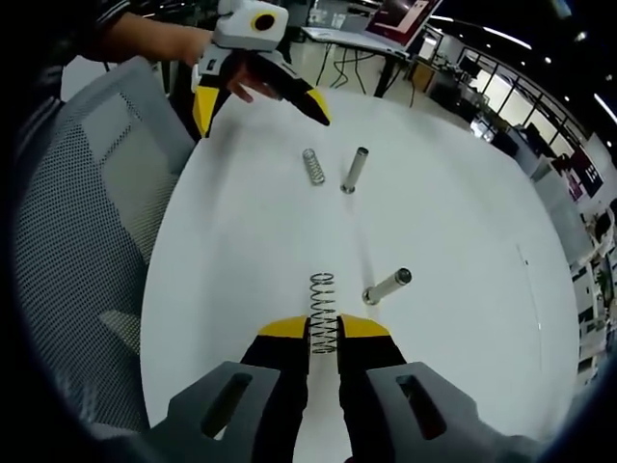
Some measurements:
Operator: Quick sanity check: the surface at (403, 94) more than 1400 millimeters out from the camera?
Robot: yes
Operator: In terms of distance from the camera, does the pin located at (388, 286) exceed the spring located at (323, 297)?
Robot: no
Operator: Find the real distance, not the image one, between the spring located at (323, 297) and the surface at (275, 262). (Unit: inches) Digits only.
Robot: 2.0
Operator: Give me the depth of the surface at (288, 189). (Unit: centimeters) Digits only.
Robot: 22.1
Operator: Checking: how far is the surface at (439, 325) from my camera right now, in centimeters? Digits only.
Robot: 16.1
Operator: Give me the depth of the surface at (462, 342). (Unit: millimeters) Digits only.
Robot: 152
